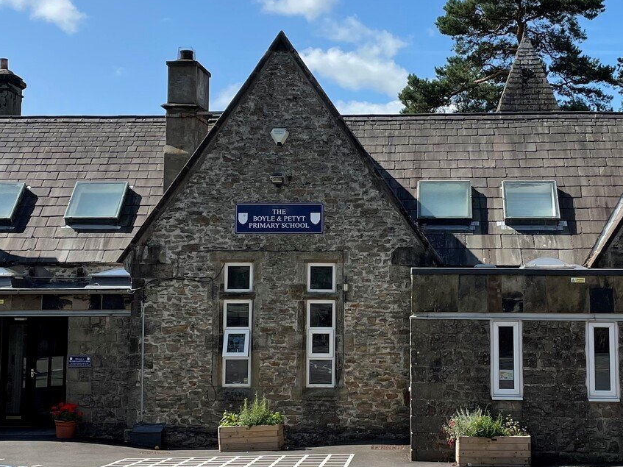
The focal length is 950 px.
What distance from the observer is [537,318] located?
18.7 meters

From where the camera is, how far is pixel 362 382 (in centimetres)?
2224

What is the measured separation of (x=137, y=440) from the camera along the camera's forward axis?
22.4 meters

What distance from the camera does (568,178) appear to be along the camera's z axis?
25.5 m

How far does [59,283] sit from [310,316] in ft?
22.8

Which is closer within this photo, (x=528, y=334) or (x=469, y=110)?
(x=528, y=334)

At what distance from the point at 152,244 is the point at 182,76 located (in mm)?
5751

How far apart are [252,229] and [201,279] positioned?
66.5 inches

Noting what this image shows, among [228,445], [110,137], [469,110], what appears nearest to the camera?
[228,445]

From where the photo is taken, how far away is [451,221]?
963 inches

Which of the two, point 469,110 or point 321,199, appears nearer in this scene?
point 321,199

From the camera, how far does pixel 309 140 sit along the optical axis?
23.1 metres

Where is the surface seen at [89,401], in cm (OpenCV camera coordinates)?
(-522, 394, 2304)

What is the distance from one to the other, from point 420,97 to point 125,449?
3048cm

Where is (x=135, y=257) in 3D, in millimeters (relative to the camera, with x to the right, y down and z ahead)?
(-4192, 566, 23168)

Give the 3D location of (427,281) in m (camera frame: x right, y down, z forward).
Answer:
(2.35, 0.96, 19.11)

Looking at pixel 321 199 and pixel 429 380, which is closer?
pixel 429 380

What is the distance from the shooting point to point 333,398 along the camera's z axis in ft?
73.1

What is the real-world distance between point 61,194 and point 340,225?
884 cm

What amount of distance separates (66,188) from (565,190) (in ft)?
45.5

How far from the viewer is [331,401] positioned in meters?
22.3

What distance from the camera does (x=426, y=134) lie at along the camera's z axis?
27.1 metres

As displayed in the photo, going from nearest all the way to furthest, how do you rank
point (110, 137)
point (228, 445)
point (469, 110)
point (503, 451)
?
point (503, 451) → point (228, 445) → point (110, 137) → point (469, 110)
